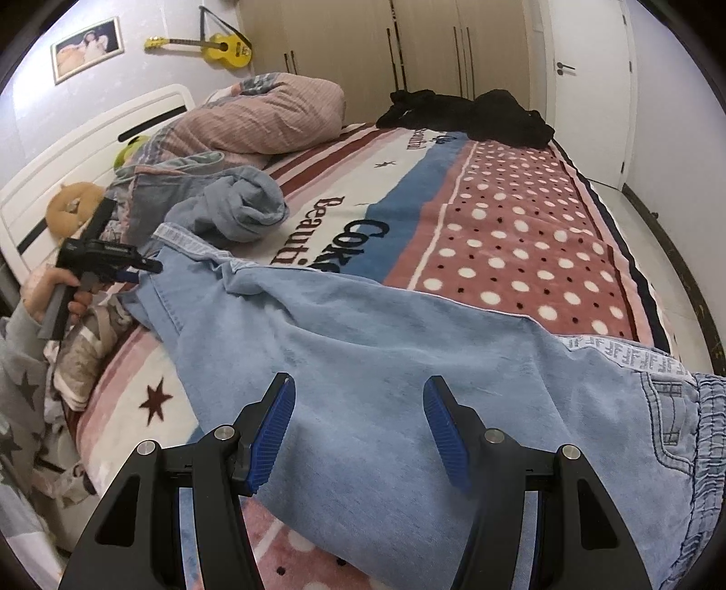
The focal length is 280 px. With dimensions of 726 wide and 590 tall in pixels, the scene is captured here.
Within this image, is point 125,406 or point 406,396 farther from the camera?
point 125,406

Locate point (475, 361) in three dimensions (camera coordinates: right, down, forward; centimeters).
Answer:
(7.7, 3.4, 16.7)

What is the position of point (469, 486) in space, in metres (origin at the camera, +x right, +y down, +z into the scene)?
(0.031, 0.049, 0.061)

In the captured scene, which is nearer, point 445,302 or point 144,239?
point 445,302

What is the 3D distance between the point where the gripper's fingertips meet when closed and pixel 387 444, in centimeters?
4.4

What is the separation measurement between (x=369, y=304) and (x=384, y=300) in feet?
0.04

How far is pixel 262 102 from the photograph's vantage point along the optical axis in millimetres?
669

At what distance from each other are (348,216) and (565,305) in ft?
1.07

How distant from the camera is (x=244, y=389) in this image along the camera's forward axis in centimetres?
18.5

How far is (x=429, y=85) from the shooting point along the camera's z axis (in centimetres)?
136.8

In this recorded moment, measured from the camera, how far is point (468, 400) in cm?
15.0

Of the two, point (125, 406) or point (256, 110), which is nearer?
point (125, 406)

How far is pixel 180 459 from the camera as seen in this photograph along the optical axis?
6.3 centimetres

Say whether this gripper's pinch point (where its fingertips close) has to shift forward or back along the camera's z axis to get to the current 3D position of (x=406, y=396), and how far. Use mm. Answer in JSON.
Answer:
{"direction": "forward", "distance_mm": 34}

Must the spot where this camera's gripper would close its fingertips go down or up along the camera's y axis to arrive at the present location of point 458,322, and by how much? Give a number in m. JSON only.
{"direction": "up", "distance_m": 0.027}

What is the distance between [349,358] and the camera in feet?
0.62

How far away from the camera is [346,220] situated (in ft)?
1.33

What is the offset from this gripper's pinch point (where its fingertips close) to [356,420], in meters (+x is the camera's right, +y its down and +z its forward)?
(-0.001, 0.030, 0.029)

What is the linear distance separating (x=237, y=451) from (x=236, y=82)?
260.4cm

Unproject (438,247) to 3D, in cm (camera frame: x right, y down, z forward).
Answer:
(9.7, -7.4, 32.1)

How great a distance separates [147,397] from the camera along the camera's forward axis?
22.9 centimetres

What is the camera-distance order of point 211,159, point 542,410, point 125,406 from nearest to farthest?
1. point 542,410
2. point 125,406
3. point 211,159

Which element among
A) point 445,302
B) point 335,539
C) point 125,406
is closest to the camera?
point 335,539

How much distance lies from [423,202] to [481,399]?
0.34 meters

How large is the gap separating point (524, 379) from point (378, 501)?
11.3 cm

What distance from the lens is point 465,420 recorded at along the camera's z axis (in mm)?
85

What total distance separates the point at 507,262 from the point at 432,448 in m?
0.23
